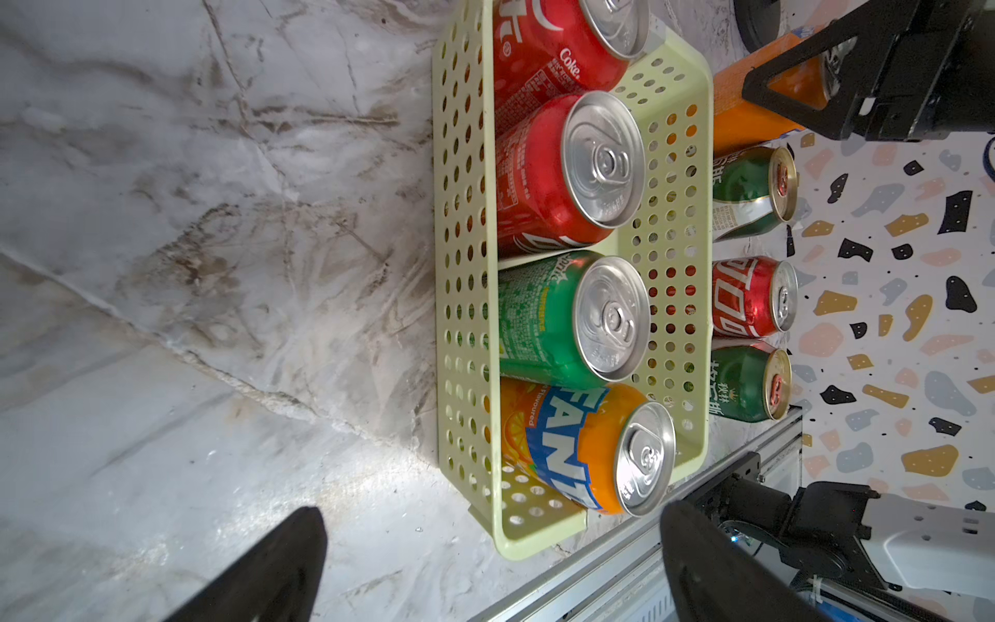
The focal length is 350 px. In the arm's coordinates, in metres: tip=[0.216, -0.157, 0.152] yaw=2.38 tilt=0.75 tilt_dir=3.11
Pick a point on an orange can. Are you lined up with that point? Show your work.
Orange can: at (592, 441)
Spot straight below the gripper: (357, 414)
Gap right in the picture: about 0.081 m
Gap up in the picture: about -0.003 m
Picture right, in the arm's axes = (cos(yaw), sin(yaw)) = (cos(2.38), sin(2.38)) = (-0.724, 0.690)
Picture up, in the arm's axes = (-sin(yaw), cos(yaw)) = (-0.690, -0.724)
Move = gap right * picture right + gap up * picture up = 0.081 * (-0.724, 0.690) + (-0.003) * (-0.690, -0.724) = (-0.057, 0.058) m
New position = tip + move = (0.216, -0.157) + (-0.057, 0.058) = (0.159, -0.099) m
Length of the move = sqrt((-0.057)^2 + 0.058^2) = 0.081 m
Lined up (within 0.02 m)? 0.081 >= 0.02, so no
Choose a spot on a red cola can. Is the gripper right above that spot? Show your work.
Red cola can: at (571, 158)
Spot straight below the gripper: (357, 414)
Gap right in the picture: about 0.056 m
Gap up in the picture: about 0.115 m
Picture right, in the arm's axes = (cos(yaw), sin(yaw)) = (cos(2.38), sin(2.38)) = (-0.724, 0.690)
Picture up, in the arm's axes = (-sin(yaw), cos(yaw)) = (-0.690, -0.724)
Move = gap right * picture right + gap up * picture up = 0.056 * (-0.724, 0.690) + 0.115 * (-0.690, -0.724) = (-0.120, -0.045) m
New position = tip + move = (0.216, -0.157) + (-0.120, -0.045) = (0.096, -0.202) m
Length of the move = sqrt((-0.120)^2 + (-0.045)^2) = 0.128 m
Lined up (within 0.02 m)? 0.128 >= 0.02, so no
